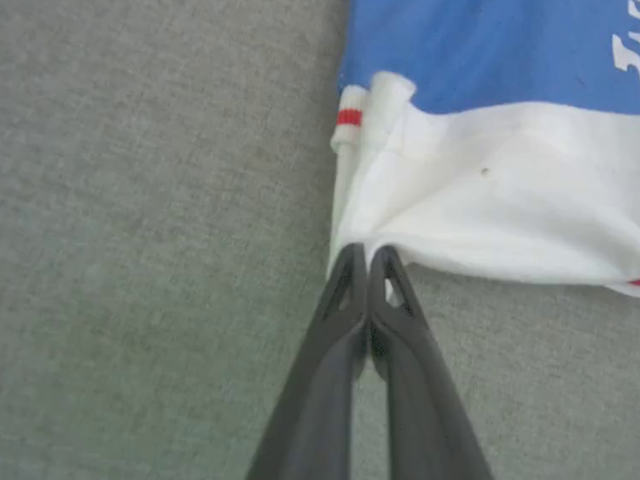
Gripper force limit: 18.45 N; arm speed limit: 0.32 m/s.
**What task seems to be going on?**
Folding or handling a garment

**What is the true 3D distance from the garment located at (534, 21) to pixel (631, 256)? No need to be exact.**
~97 mm

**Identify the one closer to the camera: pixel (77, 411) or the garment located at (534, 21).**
The nearer one is pixel (77, 411).

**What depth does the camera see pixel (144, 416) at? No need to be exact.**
Around 111 mm.

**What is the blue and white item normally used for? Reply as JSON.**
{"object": "garment", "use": "wearing as clothing"}

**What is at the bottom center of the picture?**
Dark gripper fingers

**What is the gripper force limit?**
The gripper force limit is 18.45 N.

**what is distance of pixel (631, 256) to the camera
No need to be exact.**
128 mm or so.

